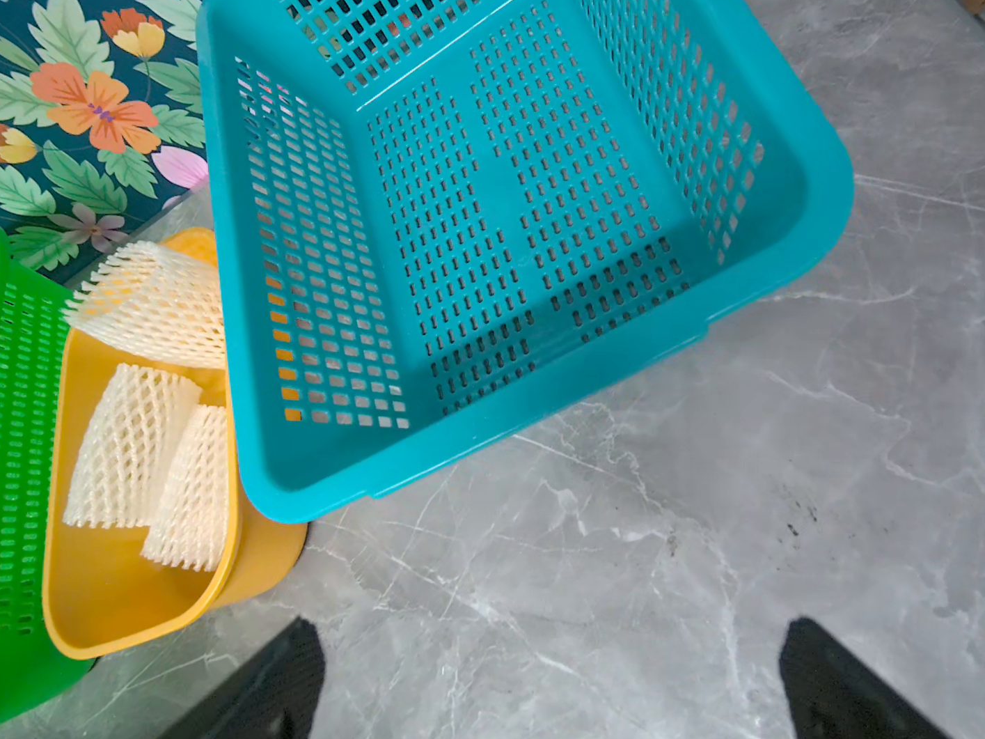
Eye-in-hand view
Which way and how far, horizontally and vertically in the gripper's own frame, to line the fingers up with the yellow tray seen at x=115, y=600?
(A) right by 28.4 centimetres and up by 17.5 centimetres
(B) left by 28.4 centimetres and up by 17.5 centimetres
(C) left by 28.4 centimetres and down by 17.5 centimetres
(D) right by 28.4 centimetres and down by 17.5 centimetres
(C) left by 28.4 centimetres and down by 17.5 centimetres
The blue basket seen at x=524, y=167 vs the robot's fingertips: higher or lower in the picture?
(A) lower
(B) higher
(B) higher
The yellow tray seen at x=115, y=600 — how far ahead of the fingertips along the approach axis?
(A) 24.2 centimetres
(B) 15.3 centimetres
(B) 15.3 centimetres
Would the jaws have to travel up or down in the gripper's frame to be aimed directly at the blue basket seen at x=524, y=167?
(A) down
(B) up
(B) up
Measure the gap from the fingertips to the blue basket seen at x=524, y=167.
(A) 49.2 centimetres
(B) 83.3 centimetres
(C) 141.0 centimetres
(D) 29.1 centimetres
(D) 29.1 centimetres
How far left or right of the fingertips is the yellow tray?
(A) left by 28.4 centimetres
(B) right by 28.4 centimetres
(A) left by 28.4 centimetres
